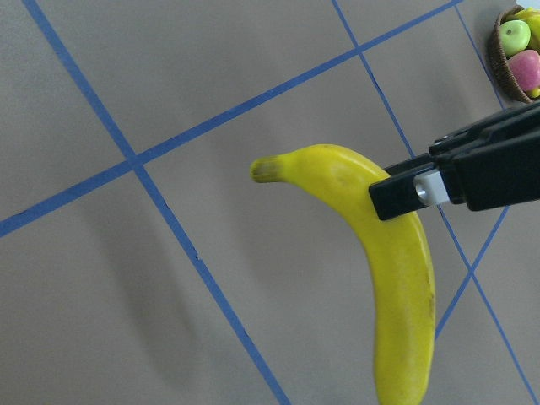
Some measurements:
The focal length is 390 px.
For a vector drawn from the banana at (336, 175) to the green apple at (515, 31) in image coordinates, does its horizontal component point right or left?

Right

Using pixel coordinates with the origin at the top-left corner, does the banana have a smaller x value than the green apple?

Yes

